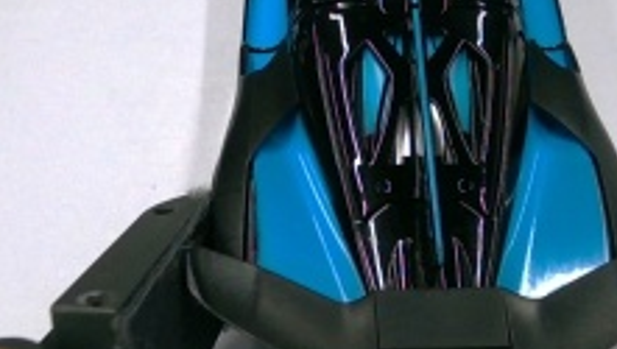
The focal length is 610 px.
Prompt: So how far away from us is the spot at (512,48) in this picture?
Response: Approximately 8.8 cm.

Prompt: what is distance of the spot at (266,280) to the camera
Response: Around 7.1 cm.

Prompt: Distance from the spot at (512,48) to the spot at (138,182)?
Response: Just about 8.0 cm.

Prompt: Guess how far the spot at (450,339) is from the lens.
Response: The spot at (450,339) sits about 6.3 cm away.

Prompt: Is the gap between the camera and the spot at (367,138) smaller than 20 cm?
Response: Yep.

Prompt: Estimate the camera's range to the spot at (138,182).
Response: Its depth is about 13.0 cm.

